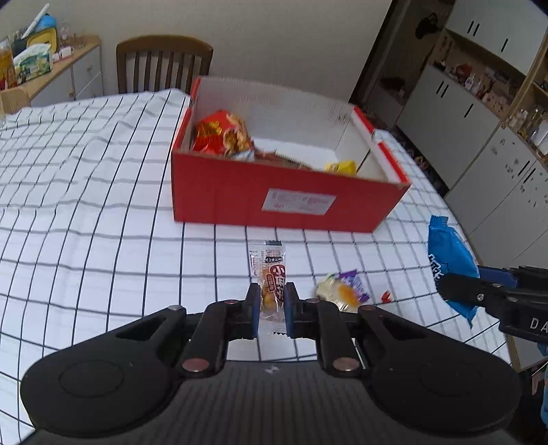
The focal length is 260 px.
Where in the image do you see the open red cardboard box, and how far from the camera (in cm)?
[284,202], 29.0 cm

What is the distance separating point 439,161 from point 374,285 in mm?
2218

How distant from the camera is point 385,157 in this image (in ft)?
1.098

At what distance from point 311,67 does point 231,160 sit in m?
1.152

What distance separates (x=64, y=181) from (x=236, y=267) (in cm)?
29.2

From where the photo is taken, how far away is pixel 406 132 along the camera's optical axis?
226.4cm

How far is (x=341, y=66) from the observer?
1092mm

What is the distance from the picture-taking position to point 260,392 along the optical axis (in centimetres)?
5.0

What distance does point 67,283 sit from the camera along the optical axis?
212 millimetres

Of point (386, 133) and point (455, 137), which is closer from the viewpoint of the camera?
point (386, 133)

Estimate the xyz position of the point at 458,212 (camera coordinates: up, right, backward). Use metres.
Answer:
(0.130, 1.585, -1.737)

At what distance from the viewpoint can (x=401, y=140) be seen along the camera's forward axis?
233.3 cm

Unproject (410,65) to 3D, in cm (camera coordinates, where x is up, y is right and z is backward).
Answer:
(187.4, 161.1, -219.3)

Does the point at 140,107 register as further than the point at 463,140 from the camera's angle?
No

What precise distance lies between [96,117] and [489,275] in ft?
2.102

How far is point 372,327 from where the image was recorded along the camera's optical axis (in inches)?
3.08

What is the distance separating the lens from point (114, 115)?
407mm

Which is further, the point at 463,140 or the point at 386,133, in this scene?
the point at 463,140

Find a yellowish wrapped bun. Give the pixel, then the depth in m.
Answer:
(338, 294), 0.257 m
